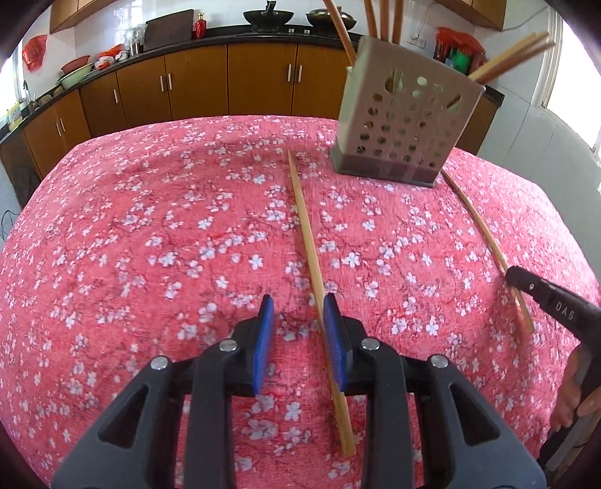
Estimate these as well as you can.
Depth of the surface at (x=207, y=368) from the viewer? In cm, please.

6.5 centimetres

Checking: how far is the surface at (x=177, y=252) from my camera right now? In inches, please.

5.9 inches

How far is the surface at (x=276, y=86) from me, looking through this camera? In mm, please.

1090 millimetres

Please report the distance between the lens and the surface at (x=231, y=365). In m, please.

0.070 metres

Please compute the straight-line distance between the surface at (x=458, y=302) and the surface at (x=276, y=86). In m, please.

1.367 metres

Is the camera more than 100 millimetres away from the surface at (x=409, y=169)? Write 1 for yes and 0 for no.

1

